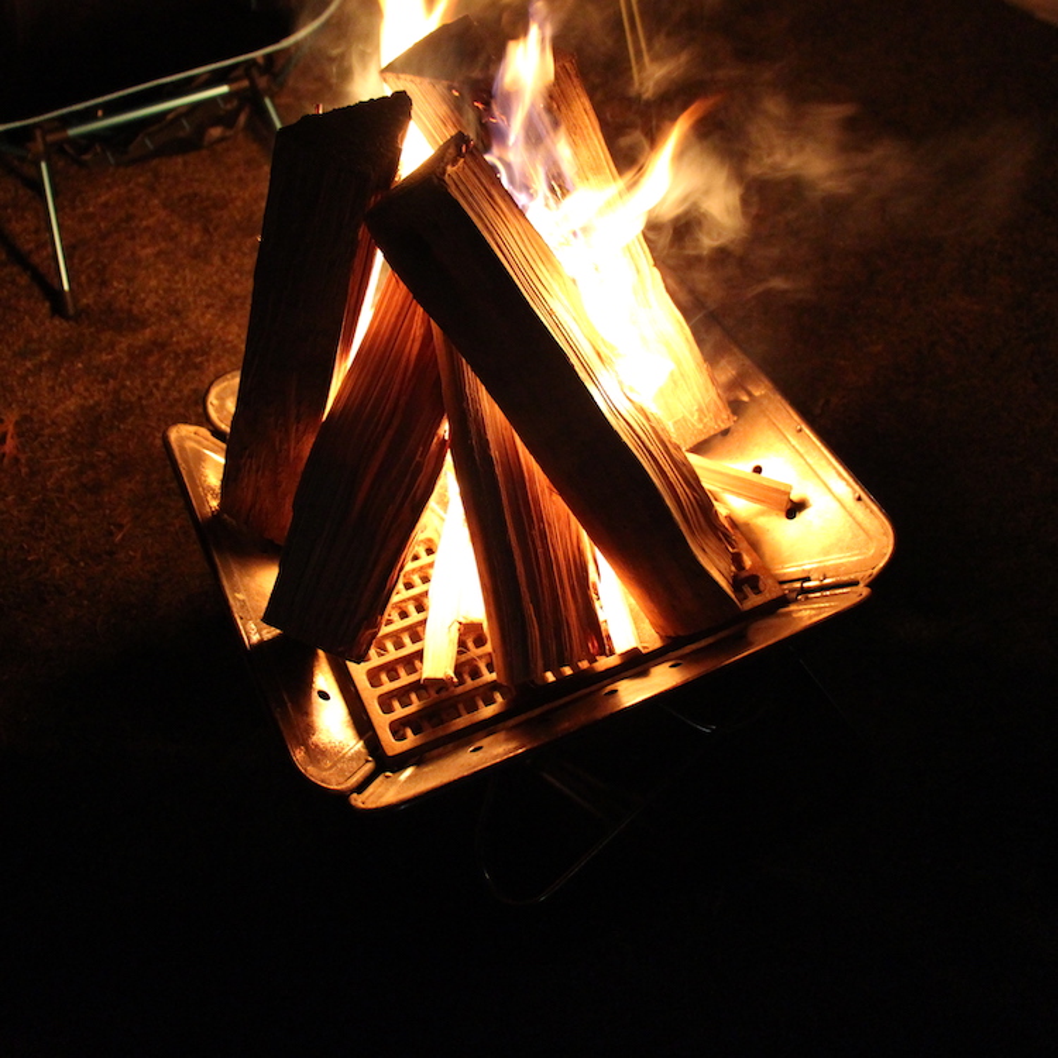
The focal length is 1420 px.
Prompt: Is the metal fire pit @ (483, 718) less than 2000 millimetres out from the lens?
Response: Yes

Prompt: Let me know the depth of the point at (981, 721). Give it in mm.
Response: The camera is 1170 millimetres from the point at (981, 721).

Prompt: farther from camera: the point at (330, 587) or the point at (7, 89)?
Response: The point at (7, 89).

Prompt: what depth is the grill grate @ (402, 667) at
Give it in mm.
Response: It's 889 millimetres away.

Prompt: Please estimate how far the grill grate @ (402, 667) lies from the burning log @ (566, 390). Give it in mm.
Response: Best guess: 208 millimetres.

